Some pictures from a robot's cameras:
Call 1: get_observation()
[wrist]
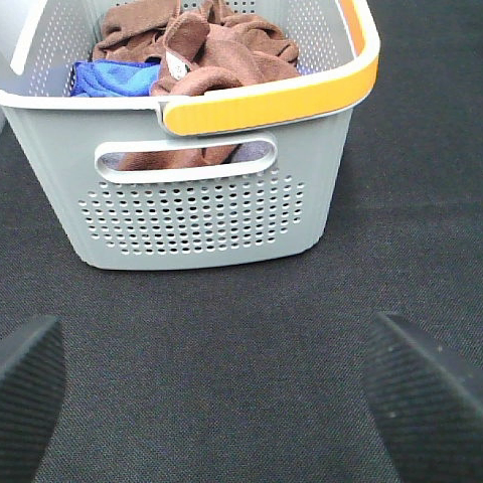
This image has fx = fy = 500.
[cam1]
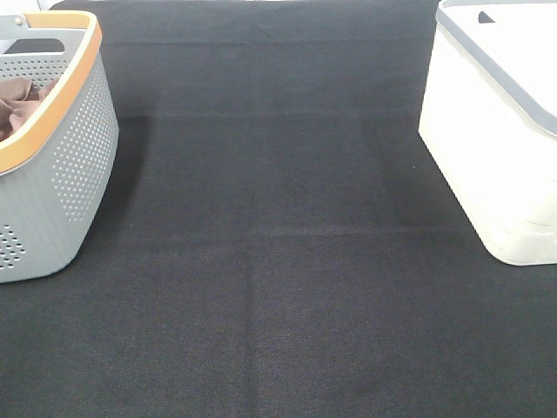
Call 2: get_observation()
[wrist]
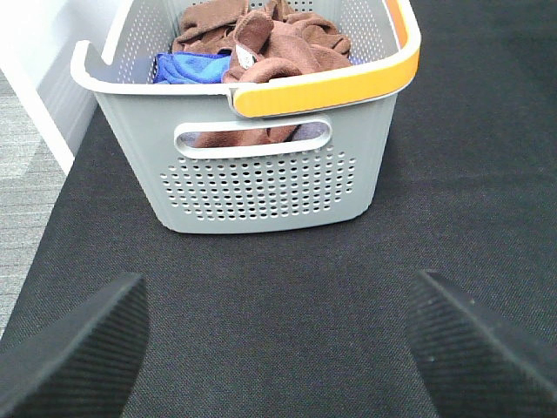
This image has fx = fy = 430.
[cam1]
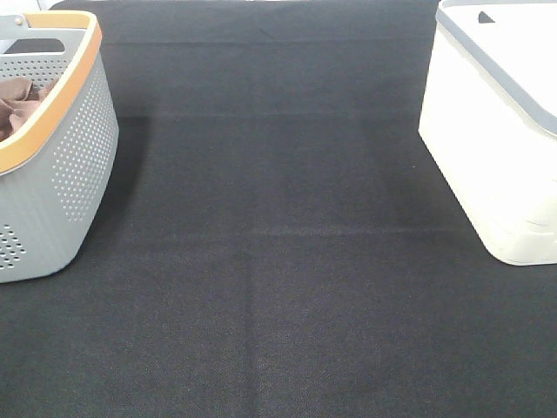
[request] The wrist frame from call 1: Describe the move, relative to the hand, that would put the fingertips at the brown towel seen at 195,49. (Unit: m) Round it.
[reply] About 0.01 metres left, 0.05 metres up and 0.41 metres forward.
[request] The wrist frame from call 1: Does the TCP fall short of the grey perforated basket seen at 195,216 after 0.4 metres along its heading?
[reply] No.
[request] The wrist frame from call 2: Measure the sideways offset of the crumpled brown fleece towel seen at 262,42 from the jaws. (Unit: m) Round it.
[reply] 0.01 metres left, more or less.
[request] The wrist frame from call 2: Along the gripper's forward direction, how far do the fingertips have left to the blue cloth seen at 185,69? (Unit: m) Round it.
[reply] The blue cloth seen at 185,69 is 0.42 metres ahead.
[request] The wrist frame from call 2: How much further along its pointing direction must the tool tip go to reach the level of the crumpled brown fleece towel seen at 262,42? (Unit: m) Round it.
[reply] Roughly 0.41 metres ahead of the tips.
